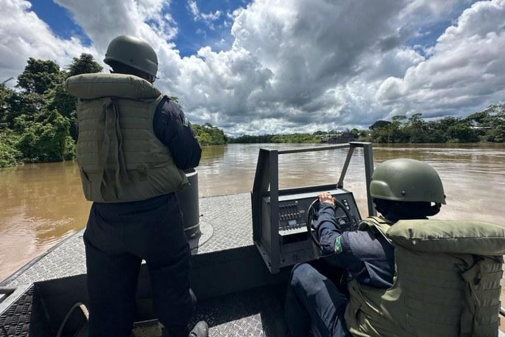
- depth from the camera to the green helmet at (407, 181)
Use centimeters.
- About 110.8 centimeters.
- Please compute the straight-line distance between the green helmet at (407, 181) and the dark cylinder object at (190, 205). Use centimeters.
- About 117.2 centimeters.
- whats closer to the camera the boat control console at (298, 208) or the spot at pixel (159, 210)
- The spot at pixel (159, 210).
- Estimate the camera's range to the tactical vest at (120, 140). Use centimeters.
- About 110.5 centimeters.
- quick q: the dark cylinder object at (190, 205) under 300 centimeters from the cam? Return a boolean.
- True
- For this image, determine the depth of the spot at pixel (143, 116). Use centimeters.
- About 114.3 centimeters.
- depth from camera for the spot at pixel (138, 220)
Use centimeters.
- About 112.7 centimeters.
